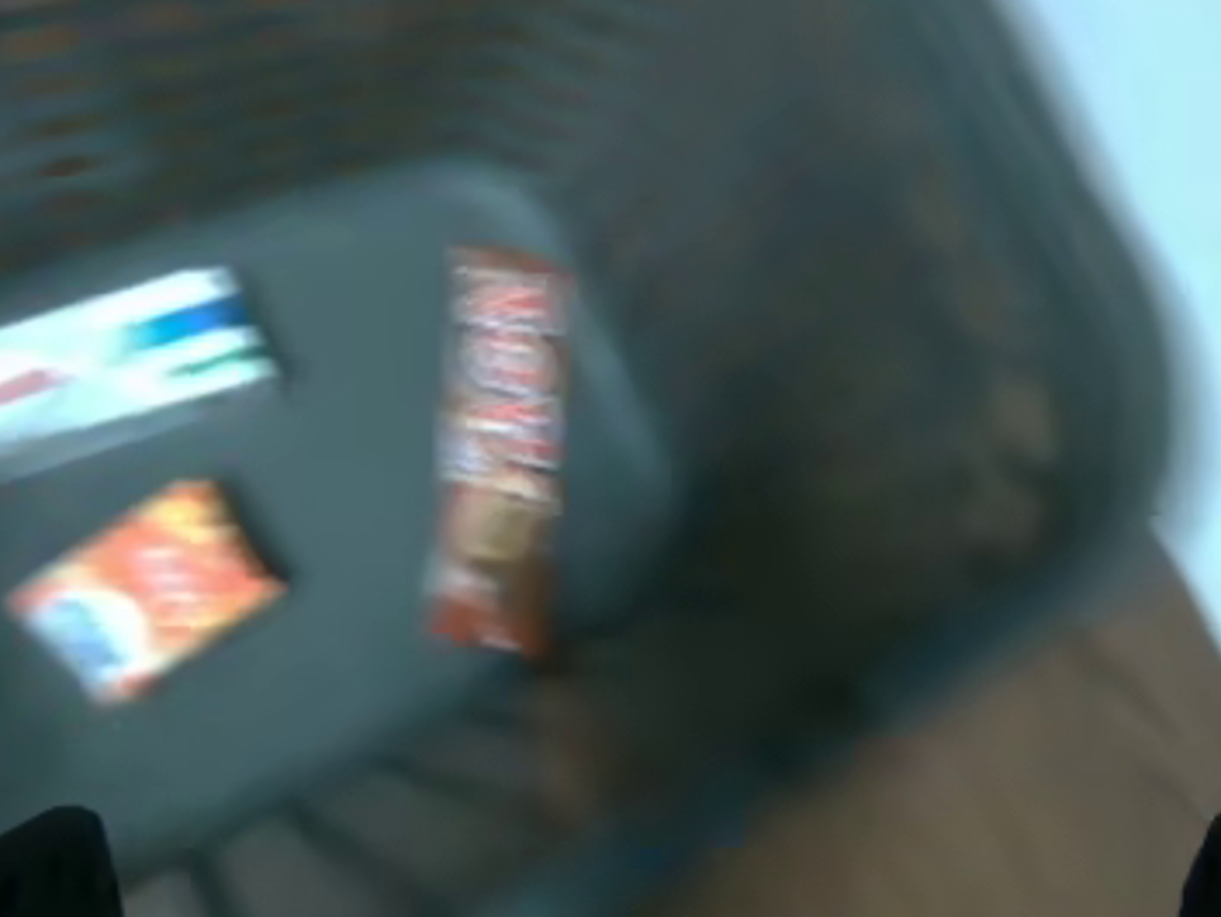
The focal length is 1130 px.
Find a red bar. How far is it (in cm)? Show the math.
Location: (503, 448)
Edges: (493, 643), (513, 250)
Size in pixels = sqrt((513 - 493)^2 + (643 - 250)^2) = 394 px
True size ≈ 17.7 cm
Depth = focal length * true size / size in pixels = 1130 * 17.7 / 394 = 50.8 cm
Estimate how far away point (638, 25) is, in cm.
42.2
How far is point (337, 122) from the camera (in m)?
0.440
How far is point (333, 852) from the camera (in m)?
0.410
